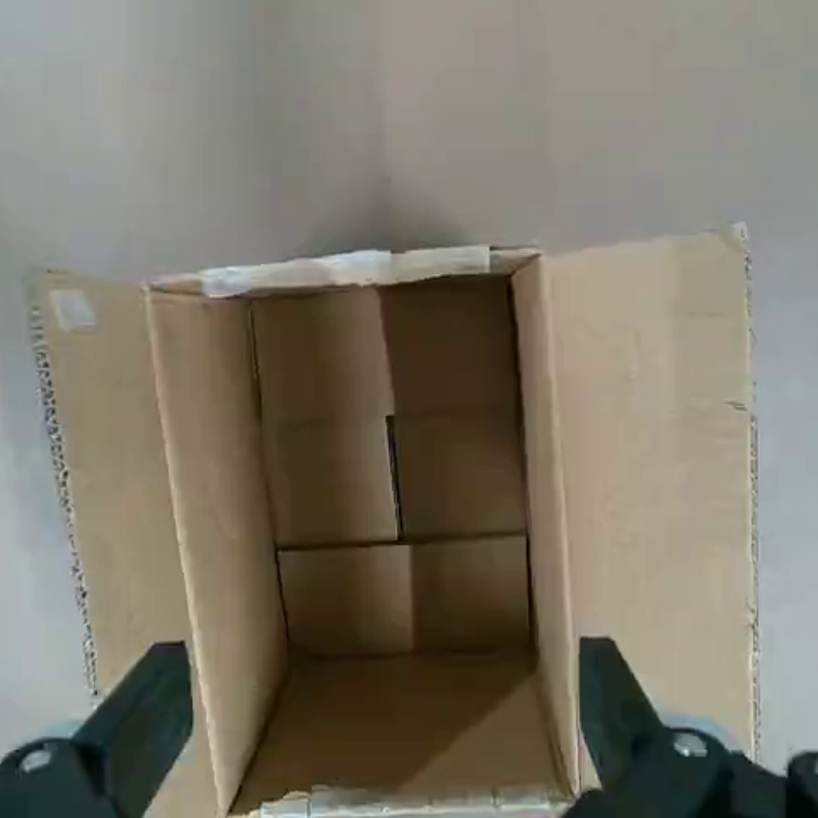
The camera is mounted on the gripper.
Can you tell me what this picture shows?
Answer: It shows an empty brown cardboard box seen from above on a pale surface, with its side flaps spread out and two dark gripper fingers at the lower edges of the view.
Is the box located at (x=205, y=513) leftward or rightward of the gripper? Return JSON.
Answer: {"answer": "left"}
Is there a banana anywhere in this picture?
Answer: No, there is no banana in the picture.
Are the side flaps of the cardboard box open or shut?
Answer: The side flaps are open and spread outward.
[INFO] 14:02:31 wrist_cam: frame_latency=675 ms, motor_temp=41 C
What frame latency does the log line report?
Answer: 675 ms
